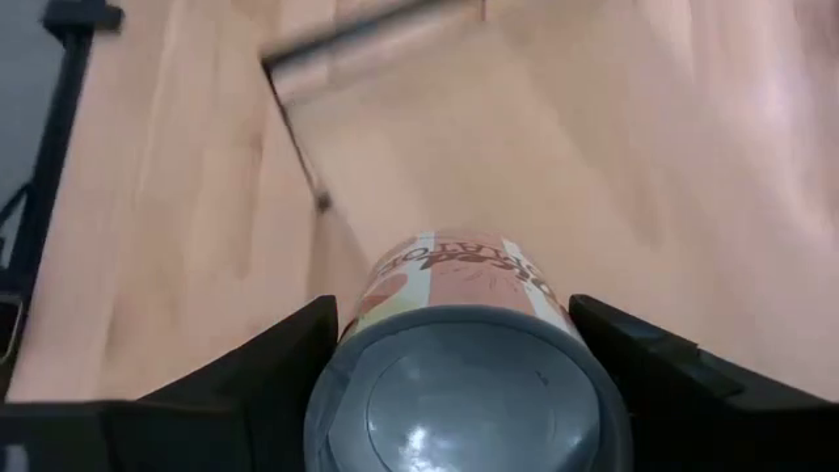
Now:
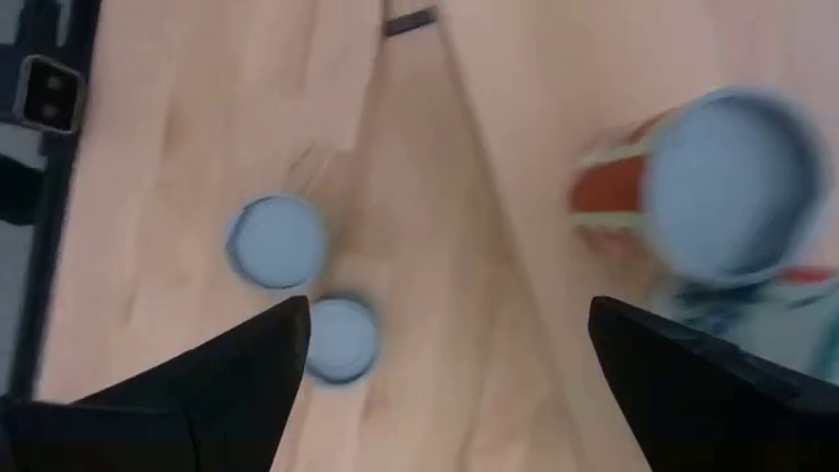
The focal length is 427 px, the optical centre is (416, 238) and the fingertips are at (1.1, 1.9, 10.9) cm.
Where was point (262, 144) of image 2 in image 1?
[209, 333]
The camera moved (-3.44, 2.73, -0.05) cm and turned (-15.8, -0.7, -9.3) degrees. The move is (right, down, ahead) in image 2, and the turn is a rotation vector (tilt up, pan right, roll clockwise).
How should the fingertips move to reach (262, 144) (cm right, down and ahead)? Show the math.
Same point in image 1: (209, 333)
Lens distortion: small
With the camera's turn undone = (209, 333) rotated by (15.8, 0.7, 9.3) degrees = (215, 181)
Parallax in x = 215 - 262 = -47 px
Pixels from centre = 215 - 416 = -201 px
Depth = (focal length * move right - pixels from centre * move ahead) / parallax = (427 * (-3.44) - (-201) * (-0.05)) / (-47) = (-1468.88 - 10.05) / (-47) = -1478.93 / (-47) = 31.5 cm
Right of the camera = (x - centre x) * depth / focal length = (262 - 416) * 31.5 / 427 = -11.4 cm
Down from the camera = (y - centre y) * depth / focal length = (144 - 238) * 31.5 / 427 = -6.9 cm
From the fingertips = (right, down, depth) - fingertips = (-11.4, -6.9, 31.5) - (1.1, 1.9, 10.9) = (-12.5, -8.8, 20.6) cm
Between the fingers? no
